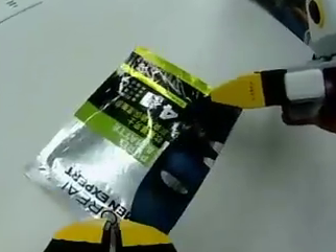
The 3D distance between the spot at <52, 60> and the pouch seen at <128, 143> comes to 125 mm.
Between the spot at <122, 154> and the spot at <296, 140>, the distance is 233 mm.
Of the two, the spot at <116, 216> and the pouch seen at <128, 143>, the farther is the pouch seen at <128, 143>.
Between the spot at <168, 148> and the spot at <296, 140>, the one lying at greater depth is the spot at <296, 140>.
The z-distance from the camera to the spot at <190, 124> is 198 mm.
